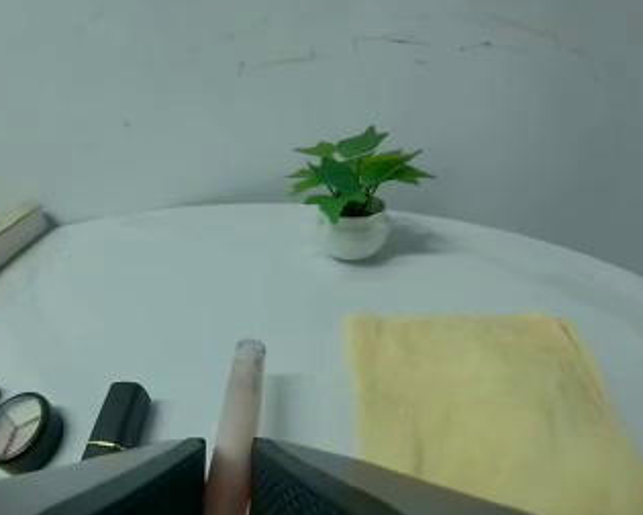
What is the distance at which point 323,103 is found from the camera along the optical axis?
1.191ft

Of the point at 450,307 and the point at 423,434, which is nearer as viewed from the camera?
the point at 423,434

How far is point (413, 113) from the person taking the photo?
380mm

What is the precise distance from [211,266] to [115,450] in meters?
0.18

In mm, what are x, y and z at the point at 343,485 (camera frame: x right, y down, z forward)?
(9, 58, 69)

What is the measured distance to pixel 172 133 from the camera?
0.35 meters

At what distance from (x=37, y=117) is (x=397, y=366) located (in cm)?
52.4

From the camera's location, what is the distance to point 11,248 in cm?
29.7

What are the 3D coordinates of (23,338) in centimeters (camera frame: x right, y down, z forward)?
(-25.0, 6.4, 17.7)

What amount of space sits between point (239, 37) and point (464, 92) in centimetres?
27.5

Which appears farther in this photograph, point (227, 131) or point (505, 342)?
point (227, 131)

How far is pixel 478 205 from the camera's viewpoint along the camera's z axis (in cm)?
44.7

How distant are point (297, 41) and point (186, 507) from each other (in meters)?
0.41

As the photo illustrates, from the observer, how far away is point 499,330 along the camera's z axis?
0.628 ft

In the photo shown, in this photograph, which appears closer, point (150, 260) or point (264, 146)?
point (150, 260)

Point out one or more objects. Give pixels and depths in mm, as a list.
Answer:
- black lipstick [117,419]: 113 mm
- small potted plant [354,191]: 224 mm
- round eyeshadow pot [19,432]: 98 mm
- folded yellow cloth [503,419]: 140 mm
- thin pinkish tube [221,489]: 86 mm

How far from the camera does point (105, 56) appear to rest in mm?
290

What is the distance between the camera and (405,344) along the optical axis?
0.605ft
